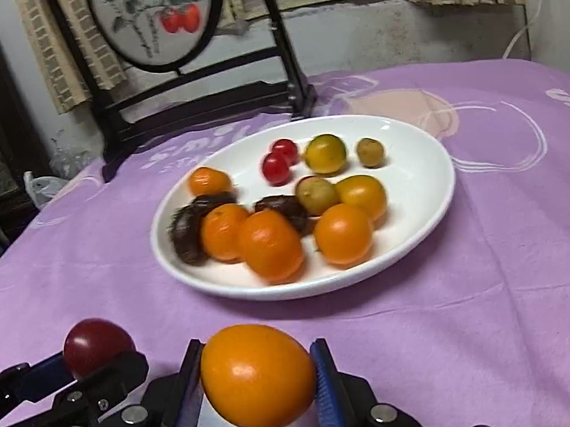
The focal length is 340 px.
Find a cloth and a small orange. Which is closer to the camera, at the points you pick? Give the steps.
Cloth: pixel (551, 315), depth ≈ 14.2 cm
Small orange: pixel (257, 375), depth ≈ 9.5 cm
Depths: 9.5 < 14.2
Closer: small orange
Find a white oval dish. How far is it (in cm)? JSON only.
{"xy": [415, 173], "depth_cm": 26.4}
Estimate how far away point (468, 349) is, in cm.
15.5
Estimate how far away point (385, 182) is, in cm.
27.8
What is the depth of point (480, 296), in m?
0.174
